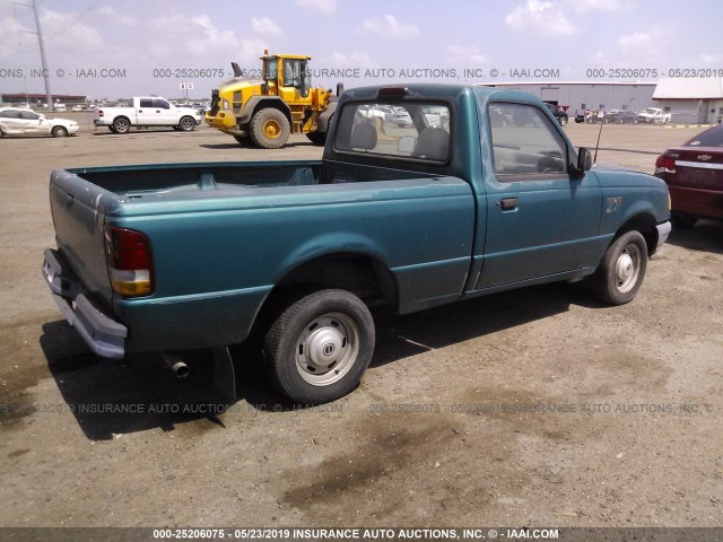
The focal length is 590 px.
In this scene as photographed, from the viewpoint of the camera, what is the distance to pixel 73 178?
354 cm

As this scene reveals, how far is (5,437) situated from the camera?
3160 millimetres

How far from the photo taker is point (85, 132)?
95.2ft

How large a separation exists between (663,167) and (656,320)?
355 cm

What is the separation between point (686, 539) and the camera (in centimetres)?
253

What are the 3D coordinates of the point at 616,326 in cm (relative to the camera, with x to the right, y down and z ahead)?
(215, 47, 497)

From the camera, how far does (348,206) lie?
3293mm

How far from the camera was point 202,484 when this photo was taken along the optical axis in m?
2.83

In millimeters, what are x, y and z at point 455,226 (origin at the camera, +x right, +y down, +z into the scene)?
(604, -286, 3768)

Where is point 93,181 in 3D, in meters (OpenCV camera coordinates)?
(-1.87, -0.63, 4.11)

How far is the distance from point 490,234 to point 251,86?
16.3 m

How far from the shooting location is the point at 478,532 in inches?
101

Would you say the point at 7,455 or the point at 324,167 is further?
the point at 324,167

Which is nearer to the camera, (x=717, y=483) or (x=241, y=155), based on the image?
(x=717, y=483)

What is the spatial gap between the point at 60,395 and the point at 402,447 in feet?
6.96

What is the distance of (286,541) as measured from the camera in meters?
2.49

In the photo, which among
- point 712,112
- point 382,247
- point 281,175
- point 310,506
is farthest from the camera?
point 712,112

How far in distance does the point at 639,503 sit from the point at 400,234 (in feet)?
6.11

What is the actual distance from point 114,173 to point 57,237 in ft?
1.99

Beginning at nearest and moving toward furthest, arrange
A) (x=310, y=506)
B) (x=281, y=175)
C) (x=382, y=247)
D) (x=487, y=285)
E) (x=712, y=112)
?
(x=310, y=506)
(x=382, y=247)
(x=487, y=285)
(x=281, y=175)
(x=712, y=112)

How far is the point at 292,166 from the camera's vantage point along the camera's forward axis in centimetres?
504

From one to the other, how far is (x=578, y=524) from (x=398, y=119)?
305 centimetres

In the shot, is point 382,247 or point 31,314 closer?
point 382,247
